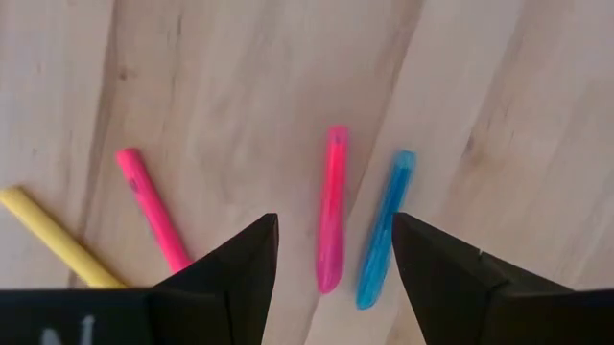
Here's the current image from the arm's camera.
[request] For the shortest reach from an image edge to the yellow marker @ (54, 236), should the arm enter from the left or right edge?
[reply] left
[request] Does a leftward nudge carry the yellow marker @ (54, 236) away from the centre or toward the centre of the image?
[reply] away from the centre
